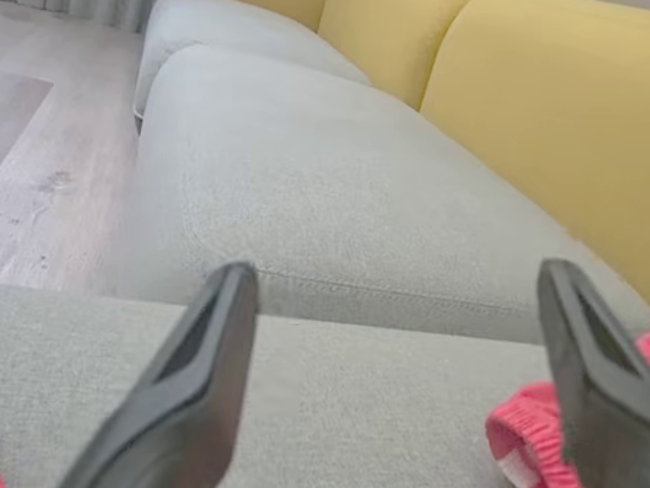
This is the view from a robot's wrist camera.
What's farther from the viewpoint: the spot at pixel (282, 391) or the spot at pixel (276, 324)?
spot at pixel (276, 324)

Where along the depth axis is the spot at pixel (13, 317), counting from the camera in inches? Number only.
14.6

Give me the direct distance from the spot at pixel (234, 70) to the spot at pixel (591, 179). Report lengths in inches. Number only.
25.7

